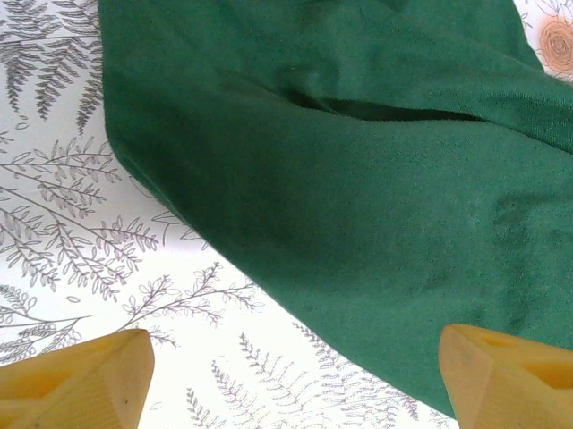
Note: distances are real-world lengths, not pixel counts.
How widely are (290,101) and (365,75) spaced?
0.146ft

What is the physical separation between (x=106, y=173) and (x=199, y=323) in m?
0.090

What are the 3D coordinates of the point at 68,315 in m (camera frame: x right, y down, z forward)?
(-0.107, 0.049, 0.167)

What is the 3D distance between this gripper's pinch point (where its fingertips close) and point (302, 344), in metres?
0.107

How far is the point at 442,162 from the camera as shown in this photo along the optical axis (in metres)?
0.182

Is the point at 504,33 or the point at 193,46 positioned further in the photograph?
the point at 504,33

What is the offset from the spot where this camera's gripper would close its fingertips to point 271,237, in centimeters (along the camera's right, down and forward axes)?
(-1.0, -2.4, 7.5)

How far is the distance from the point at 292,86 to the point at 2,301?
0.176 metres

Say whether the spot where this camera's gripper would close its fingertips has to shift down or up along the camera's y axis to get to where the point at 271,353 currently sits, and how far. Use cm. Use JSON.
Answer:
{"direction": "down", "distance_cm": 4.1}

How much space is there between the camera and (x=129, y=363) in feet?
0.270

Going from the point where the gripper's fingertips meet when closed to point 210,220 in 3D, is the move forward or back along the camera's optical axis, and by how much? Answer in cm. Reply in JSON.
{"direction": "forward", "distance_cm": 7.7}

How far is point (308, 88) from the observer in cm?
18.6

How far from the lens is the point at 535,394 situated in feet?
0.194

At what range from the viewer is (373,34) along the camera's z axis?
0.189 metres

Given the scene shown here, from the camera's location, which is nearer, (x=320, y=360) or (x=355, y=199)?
(x=355, y=199)

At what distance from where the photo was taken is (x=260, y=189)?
0.553 ft

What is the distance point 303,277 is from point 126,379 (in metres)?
0.099

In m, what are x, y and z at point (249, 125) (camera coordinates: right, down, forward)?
(-0.019, -0.043, 0.168)

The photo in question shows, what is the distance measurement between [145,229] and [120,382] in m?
0.111

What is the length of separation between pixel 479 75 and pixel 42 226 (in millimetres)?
241

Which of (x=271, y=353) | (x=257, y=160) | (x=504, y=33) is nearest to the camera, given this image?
(x=257, y=160)

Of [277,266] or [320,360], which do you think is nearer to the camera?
[277,266]

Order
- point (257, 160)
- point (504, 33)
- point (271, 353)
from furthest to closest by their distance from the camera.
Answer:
1. point (504, 33)
2. point (271, 353)
3. point (257, 160)

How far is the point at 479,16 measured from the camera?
22.0 centimetres

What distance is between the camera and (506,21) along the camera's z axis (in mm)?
228

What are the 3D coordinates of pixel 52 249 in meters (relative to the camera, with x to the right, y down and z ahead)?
(-0.115, 0.017, 0.168)

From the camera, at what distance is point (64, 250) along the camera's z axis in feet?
0.555
